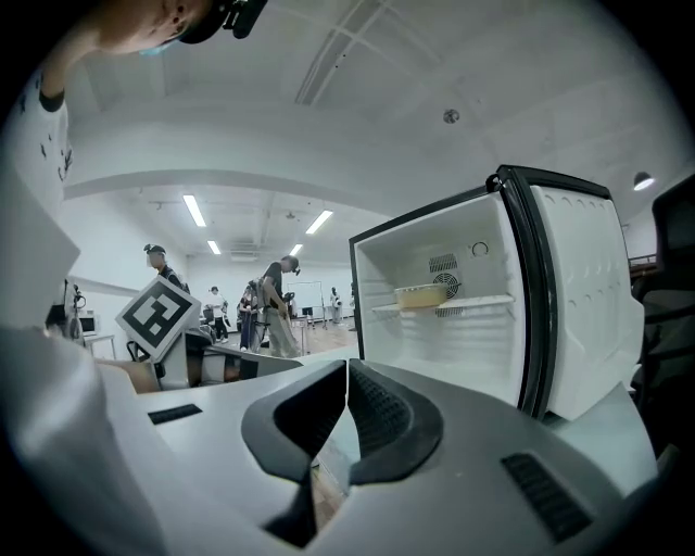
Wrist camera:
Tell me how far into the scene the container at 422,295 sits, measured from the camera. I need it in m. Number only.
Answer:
0.33
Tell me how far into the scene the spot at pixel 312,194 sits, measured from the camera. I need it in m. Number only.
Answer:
1.53
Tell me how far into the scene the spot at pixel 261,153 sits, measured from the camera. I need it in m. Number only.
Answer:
1.15
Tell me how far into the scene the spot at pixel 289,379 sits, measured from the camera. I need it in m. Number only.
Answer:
0.07
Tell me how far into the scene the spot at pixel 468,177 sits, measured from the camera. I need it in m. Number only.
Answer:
2.32
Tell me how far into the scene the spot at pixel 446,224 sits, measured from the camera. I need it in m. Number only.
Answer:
0.33
